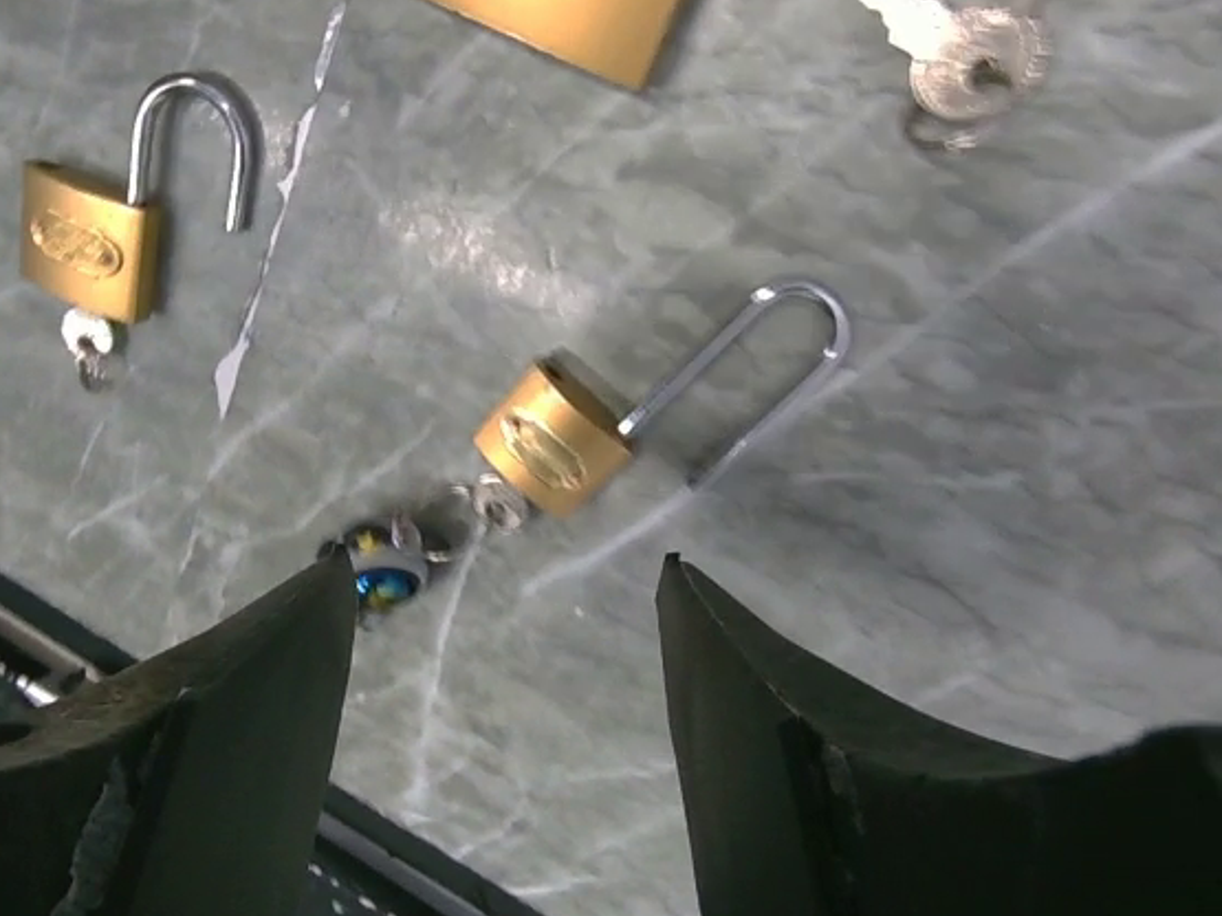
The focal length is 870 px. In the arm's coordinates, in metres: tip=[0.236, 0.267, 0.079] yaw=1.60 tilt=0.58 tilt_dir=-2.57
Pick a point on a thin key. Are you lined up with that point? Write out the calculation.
Thin key: pixel (917, 20)
Where the gripper would land: (591, 462)
Gap right in the picture ~ 0.057 m
Gap up in the picture ~ 0.089 m
Picture right, in the arm's axes = (cos(yaw), sin(yaw)) = (cos(1.60), sin(1.60)) = (-0.029, 1.000)
Picture up, in the arm's axes = (-sin(yaw), cos(yaw)) = (-1.000, -0.029)
Move = gap right * picture right + gap up * picture up = 0.057 * (-0.029, 1.000) + 0.089 * (-1.000, -0.029) = (-0.091, 0.054) m
Goal = tip + move = (0.236, 0.267) + (-0.091, 0.054) = (0.145, 0.321) m
Length of the move = sqrt((-0.091)**2 + 0.054**2) = 0.106 m
Lined up (within 0.02 m)? 0.106 >= 0.02, so no
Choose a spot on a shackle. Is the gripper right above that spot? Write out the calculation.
Shackle: pixel (216, 89)
Where the gripper would land: (591, 462)
Gap right in the picture ~ -0.095 m
Gap up in the picture ~ 0.080 m
Picture right, in the arm's axes = (cos(yaw), sin(yaw)) = (cos(1.60), sin(1.60)) = (-0.029, 1.000)
Picture up, in the arm's axes = (-sin(yaw), cos(yaw)) = (-1.000, -0.029)
Move = gap right * picture right + gap up * picture up = -0.095 * (-0.029, 1.000) + 0.080 * (-1.000, -0.029) = (-0.077, -0.097) m
Goal = tip + move = (0.236, 0.267) + (-0.077, -0.097) = (0.159, 0.170) m
Length of the move = sqrt((-0.077)**2 + (-0.097)**2) = 0.124 m
Lined up (within 0.02 m)? 0.124 >= 0.02, so no
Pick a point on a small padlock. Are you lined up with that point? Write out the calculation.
Small padlock: pixel (89, 230)
Where the gripper would land: (591, 462)
Gap right in the picture ~ -0.131 m
Gap up in the picture ~ 0.048 m
Picture right, in the arm's axes = (cos(yaw), sin(yaw)) = (cos(1.60), sin(1.60)) = (-0.029, 1.000)
Picture up, in the arm's axes = (-sin(yaw), cos(yaw)) = (-1.000, -0.029)
Move = gap right * picture right + gap up * picture up = -0.131 * (-0.029, 1.000) + 0.048 * (-1.000, -0.029) = (-0.044, -0.132) m
Goal = tip + move = (0.236, 0.267) + (-0.044, -0.132) = (0.192, 0.135) m
Length of the move = sqrt((-0.044)**2 + (-0.132)**2) = 0.139 m
Lined up (within 0.02 m)? 0.139 >= 0.02, so no
